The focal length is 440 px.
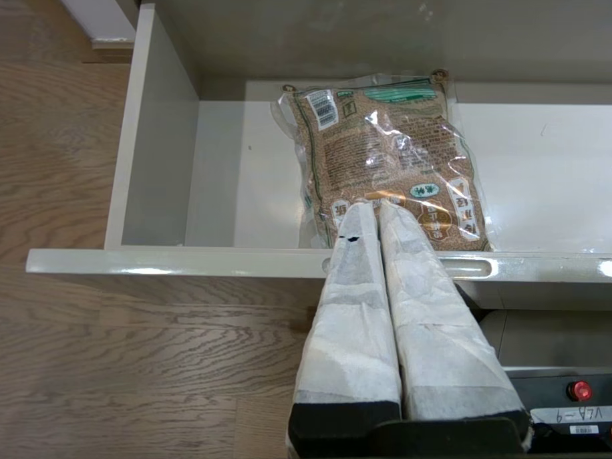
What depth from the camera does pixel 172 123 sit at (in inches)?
20.61

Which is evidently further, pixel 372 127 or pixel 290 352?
pixel 290 352

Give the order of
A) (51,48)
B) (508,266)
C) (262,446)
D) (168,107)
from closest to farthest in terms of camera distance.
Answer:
(508,266), (168,107), (262,446), (51,48)

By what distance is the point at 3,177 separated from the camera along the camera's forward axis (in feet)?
3.506

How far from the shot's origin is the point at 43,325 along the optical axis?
962 millimetres

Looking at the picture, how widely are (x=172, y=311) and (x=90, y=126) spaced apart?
1.656ft

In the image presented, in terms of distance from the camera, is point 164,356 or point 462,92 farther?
point 164,356

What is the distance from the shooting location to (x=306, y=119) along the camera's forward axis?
568 millimetres

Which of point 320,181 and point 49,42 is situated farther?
point 49,42

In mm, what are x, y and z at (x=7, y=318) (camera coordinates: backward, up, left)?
(-975, -192, 643)

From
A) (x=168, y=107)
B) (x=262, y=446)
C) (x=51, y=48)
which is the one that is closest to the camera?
(x=168, y=107)

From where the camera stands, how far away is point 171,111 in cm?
51.9

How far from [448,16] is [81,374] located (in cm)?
93.6

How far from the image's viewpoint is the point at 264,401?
869 millimetres

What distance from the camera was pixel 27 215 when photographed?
103.5 cm

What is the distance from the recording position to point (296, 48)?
0.525 m

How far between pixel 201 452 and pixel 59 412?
12.22 inches

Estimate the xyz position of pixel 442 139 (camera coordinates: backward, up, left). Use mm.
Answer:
(-520, 110, -167)

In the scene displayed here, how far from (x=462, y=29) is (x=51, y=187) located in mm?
965

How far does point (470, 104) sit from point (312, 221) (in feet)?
0.855

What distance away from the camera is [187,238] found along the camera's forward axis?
1.856ft

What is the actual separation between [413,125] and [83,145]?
858 millimetres

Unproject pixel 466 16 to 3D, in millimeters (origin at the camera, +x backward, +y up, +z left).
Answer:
(-450, 226, -170)
